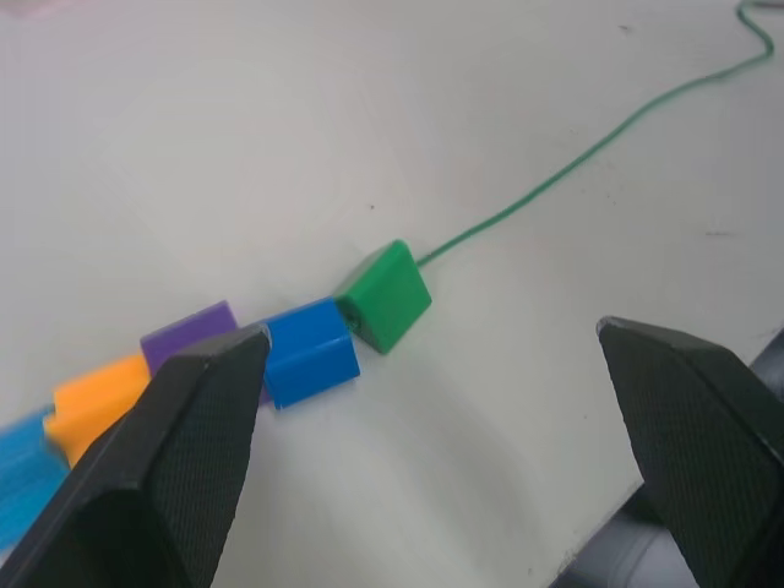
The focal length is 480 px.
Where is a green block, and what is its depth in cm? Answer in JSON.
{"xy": [382, 299], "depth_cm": 17.0}
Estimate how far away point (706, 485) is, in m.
0.071
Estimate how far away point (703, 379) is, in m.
0.070
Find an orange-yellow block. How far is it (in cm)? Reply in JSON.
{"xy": [91, 403], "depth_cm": 13.3}
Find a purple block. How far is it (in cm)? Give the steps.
Pixel: (211, 321)
Edge pixels: (144, 357), (232, 313)
Apparent span = sqrt((232 - 144)^2 + (357 - 313)^2) = 98 px
True span ≈ 2.8 cm
Depth = focal length * true span / apparent span = 480 * 2.8 / 98 = 13.7 cm
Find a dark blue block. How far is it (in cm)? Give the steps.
Pixel: (311, 358)
Edge pixels: (290, 312), (319, 391)
Apparent span = sqrt((319 - 290)^2 + (391 - 312)^2) = 84 px
True span ≈ 2.7 cm
Depth = focal length * true span / apparent span = 480 * 2.7 / 84 = 15.4 cm
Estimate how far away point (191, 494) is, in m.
0.067
